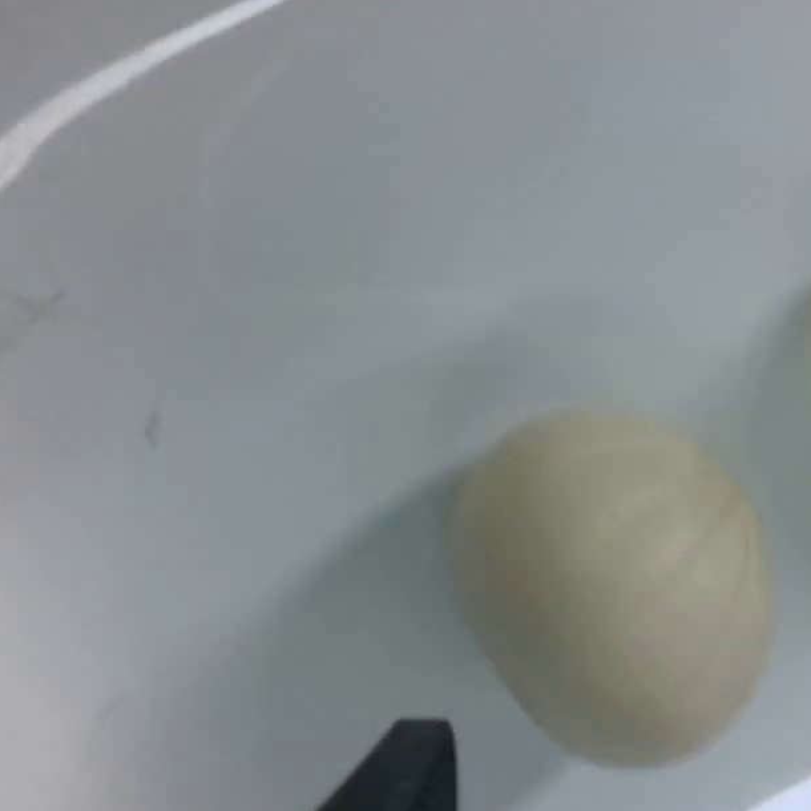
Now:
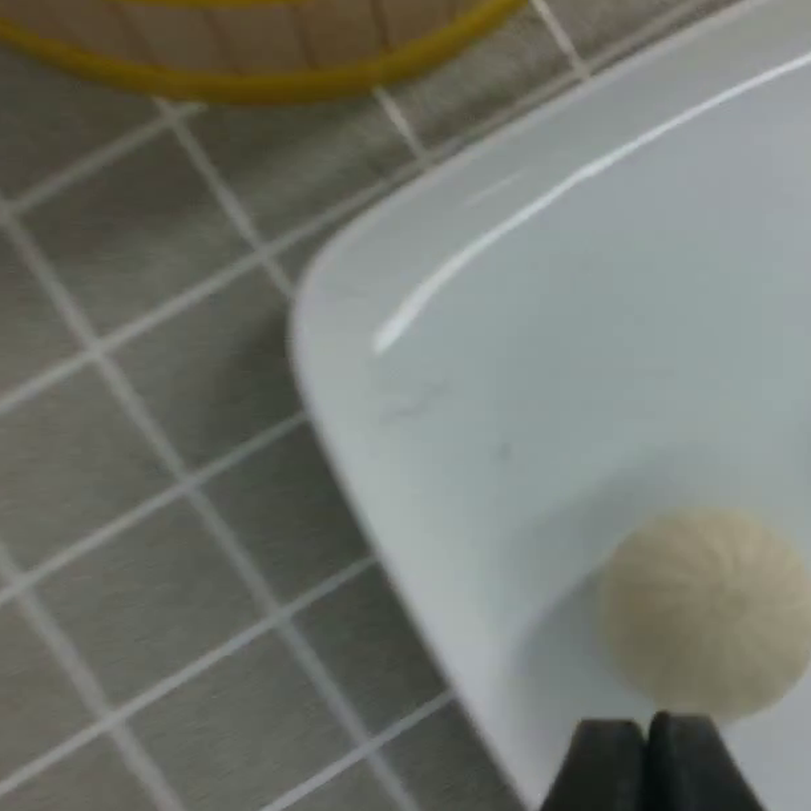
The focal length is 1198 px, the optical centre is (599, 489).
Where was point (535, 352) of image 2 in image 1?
[214, 261]
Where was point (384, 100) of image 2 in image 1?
out of view
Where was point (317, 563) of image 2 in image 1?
out of view
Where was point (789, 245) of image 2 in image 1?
[676, 136]
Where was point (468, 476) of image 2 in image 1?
[70, 464]
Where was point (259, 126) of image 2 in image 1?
out of view
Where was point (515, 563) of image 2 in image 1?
[144, 616]
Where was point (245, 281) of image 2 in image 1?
out of view
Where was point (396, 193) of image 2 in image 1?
out of view
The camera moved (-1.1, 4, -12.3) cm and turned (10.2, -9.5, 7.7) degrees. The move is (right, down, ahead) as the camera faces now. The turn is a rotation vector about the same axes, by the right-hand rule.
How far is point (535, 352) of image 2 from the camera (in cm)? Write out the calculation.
Same point in image 1: (214, 261)
Lens distortion: small
Without the rotation = (214, 261) rotated by (-10.2, 9.5, -7.7) degrees = (416, 519)
Shift in y = 519 - 352 = 167 px
Pixels from centre = 519 - 489 = 30 px
Depth = (focal length * move down - pixels from centre * move ahead) / shift = (1198 * 4 - 30 * (-12.3)) / 167 = (4792 - (-369)) / 167 = 5161 / 167 = 30.9 cm
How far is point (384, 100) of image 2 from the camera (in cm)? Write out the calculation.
Same point in image 1: out of view, so can't triangulate
Estimated depth ≈ 31.2 cm
